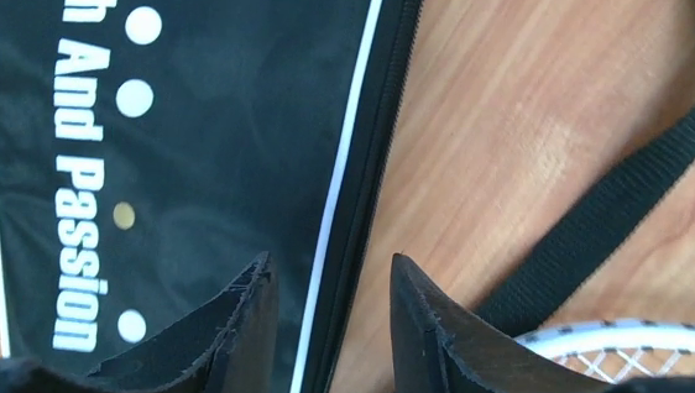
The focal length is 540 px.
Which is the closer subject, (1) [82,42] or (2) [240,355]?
(2) [240,355]

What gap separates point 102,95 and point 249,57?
52 millimetres

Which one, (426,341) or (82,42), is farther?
(82,42)

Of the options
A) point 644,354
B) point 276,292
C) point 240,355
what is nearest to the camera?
point 240,355

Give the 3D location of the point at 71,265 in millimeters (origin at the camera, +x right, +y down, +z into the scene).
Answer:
(-96, 24, 183)

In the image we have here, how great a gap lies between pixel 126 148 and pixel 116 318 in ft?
0.191

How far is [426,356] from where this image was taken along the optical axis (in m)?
0.088

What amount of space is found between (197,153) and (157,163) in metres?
0.014

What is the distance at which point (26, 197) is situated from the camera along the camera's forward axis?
0.601 ft

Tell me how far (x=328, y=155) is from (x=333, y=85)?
0.069 ft

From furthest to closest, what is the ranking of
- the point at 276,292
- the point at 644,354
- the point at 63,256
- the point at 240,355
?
the point at 63,256
the point at 644,354
the point at 276,292
the point at 240,355

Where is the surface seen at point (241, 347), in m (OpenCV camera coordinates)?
(-0.018, 0.025, 0.088)

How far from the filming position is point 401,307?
0.388 ft

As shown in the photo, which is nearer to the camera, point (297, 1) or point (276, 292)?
point (276, 292)

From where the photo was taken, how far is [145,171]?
17.5cm

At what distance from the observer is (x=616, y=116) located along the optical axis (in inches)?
6.50

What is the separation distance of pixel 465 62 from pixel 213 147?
8.5 centimetres

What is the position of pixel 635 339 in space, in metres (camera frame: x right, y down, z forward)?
(0.084, 0.042, 0.155)

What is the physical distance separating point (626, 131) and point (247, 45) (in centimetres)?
12.0

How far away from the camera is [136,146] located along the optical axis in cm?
17.4

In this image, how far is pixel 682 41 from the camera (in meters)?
0.160

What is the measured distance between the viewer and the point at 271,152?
16.7 centimetres

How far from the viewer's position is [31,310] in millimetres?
187
